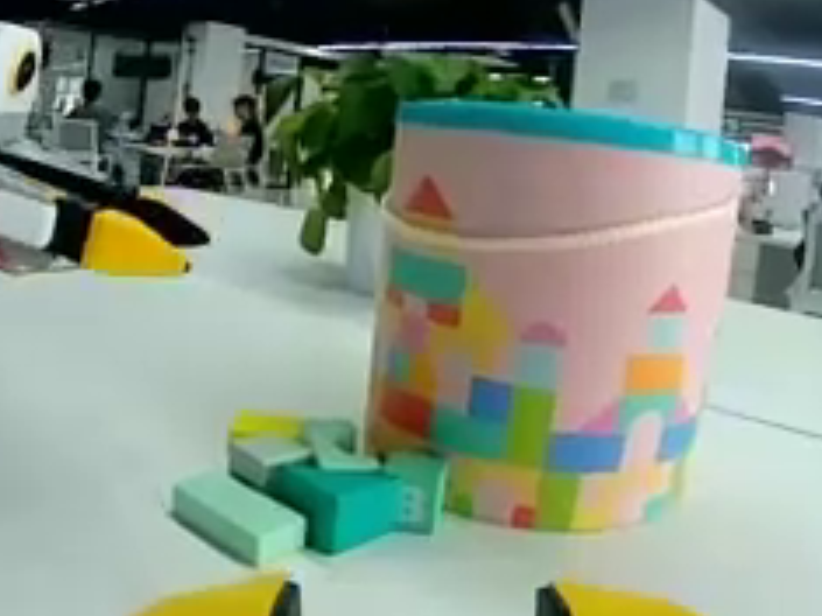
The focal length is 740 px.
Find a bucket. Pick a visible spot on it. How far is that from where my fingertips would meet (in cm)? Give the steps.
Where the fingertips would meet: at (451, 554), depth ≈ 12.8 cm
Bucket: at (561, 243), depth ≈ 32.1 cm
Ahead = object depth - fingertip depth = 32.1 - 12.8 = 19.3 cm
Right of the fingertips ≈ 6.5 cm
Down from the fingertips ≈ -6.1 cm
Total distance = √(ahead² + right² + down²) = √(19.3² + 6.5² + (-6.1)²) = 21.3 cm
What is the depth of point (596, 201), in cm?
31.7
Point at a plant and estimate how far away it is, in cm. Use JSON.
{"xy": [337, 138], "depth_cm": 79.5}
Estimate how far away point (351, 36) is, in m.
5.649
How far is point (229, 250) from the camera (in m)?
1.090
